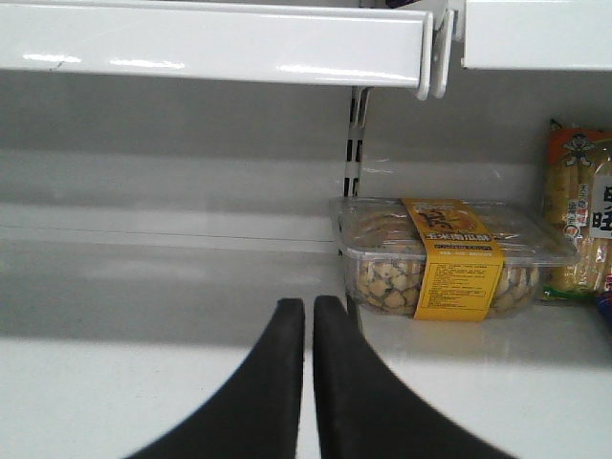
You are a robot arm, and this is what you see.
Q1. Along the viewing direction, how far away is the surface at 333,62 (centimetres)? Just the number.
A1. 20.3

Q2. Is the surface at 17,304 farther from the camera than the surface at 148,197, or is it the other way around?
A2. surface at 148,197

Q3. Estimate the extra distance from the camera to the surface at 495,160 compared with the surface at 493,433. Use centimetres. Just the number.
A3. 21.2

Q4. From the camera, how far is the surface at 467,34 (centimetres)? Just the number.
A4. 19.1

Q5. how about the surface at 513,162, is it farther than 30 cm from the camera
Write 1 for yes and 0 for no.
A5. 1

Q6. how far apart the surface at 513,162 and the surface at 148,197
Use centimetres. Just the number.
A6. 46.2

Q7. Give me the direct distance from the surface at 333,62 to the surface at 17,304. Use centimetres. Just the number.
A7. 47.5

